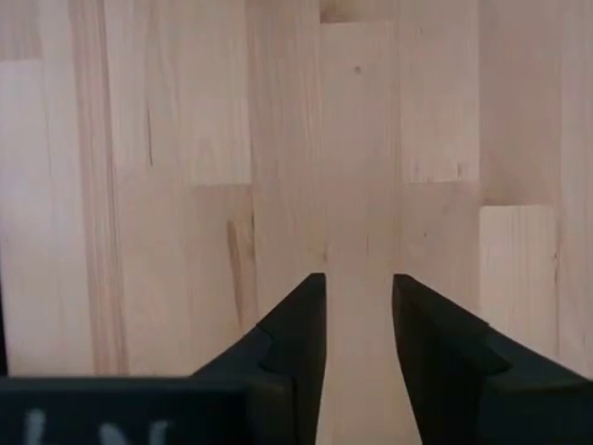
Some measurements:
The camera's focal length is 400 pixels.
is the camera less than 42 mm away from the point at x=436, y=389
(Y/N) N
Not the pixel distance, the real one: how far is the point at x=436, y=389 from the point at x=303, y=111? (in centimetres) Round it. about 20 cm
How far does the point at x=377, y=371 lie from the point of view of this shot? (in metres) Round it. about 0.25 m
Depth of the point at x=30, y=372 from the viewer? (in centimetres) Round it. about 29 cm
